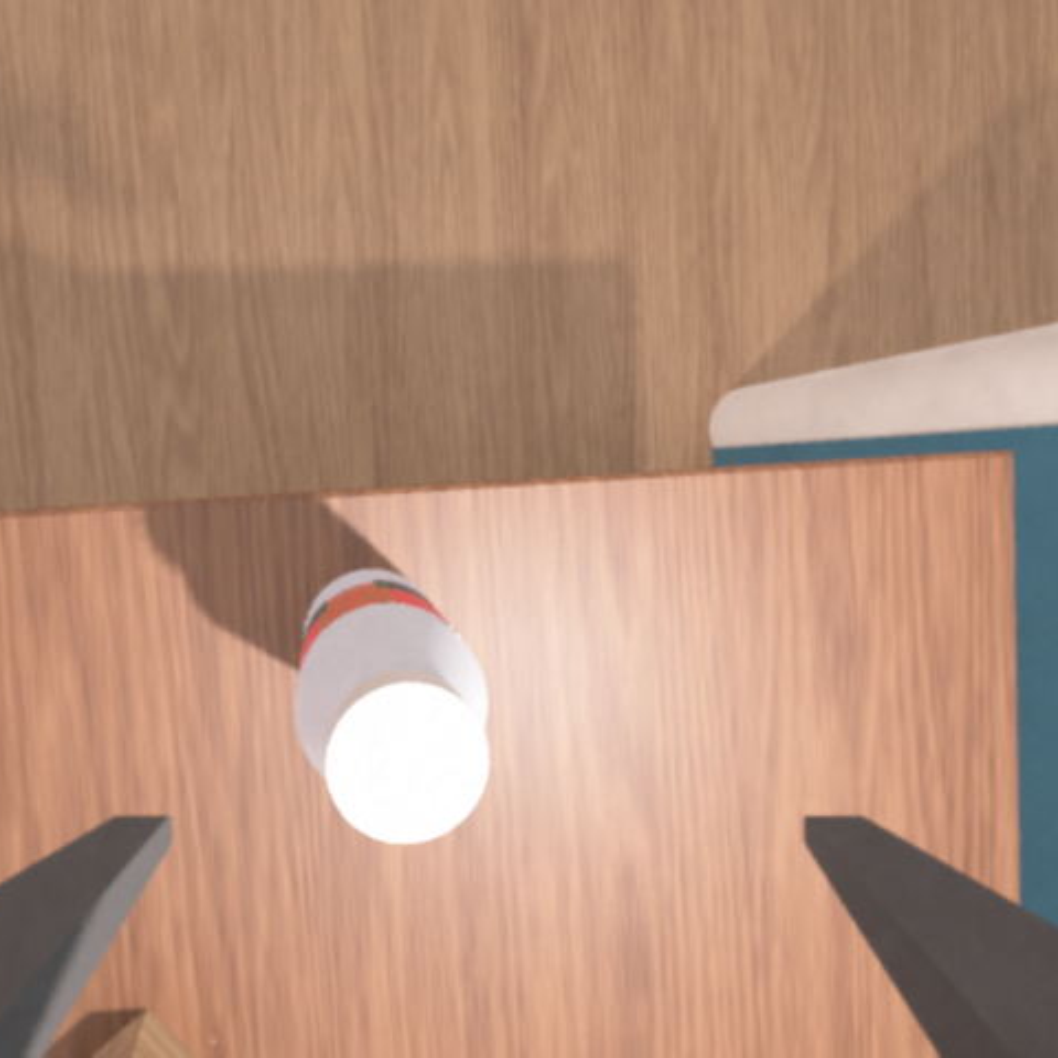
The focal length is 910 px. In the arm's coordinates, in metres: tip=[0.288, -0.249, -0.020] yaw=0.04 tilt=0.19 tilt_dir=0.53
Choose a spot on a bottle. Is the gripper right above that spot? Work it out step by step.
Bottle: at (397, 717)
Spot straight below the gripper: (442, 733)
Error right in the image ~ -0.009 m
Error up in the image ~ 0.003 m
Image right, in the arm's axes = (cos(yaw), sin(yaw)) = (cos(0.04), sin(0.04)) = (0.999, 0.040)
Image up, in the arm's axes = (-sin(yaw), cos(yaw)) = (-0.040, 0.999)
Move = error right * image right + error up * image up = -0.009 * (0.999, 0.040) + 0.003 * (-0.040, 0.999) = (-0.009, 0.003) m
Target = tip + move = (0.288, -0.249) + (-0.009, 0.003) = (0.279, -0.246) m
Distance to move = sqrt((-0.009)**2 + 0.003**2) = 0.009 m
Lined up (within 0.02 m)? 0.009 < 0.02, so yes
